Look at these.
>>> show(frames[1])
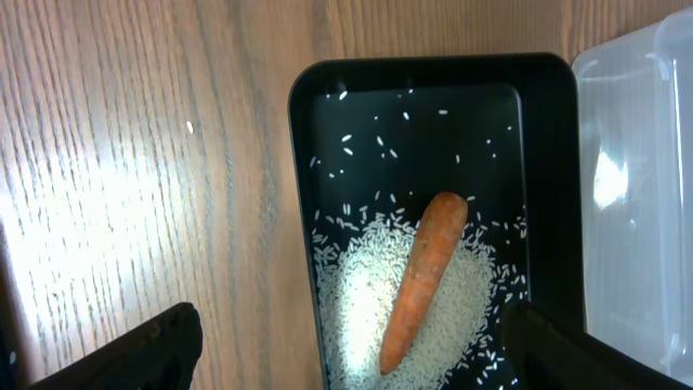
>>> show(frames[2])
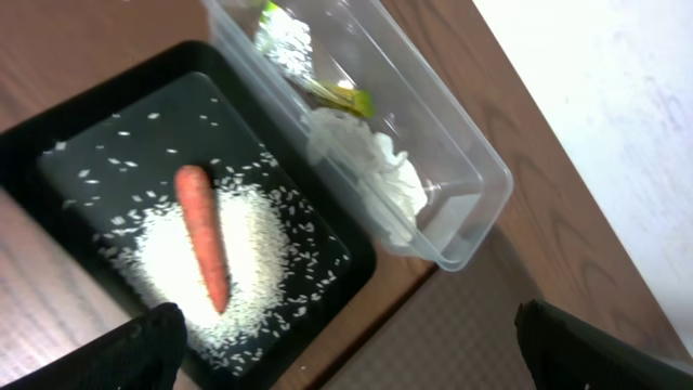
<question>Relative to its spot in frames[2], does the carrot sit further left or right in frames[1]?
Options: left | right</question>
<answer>right</answer>
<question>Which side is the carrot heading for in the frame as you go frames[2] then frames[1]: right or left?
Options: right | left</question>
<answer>right</answer>
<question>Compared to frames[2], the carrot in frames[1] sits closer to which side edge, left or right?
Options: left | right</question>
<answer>right</answer>
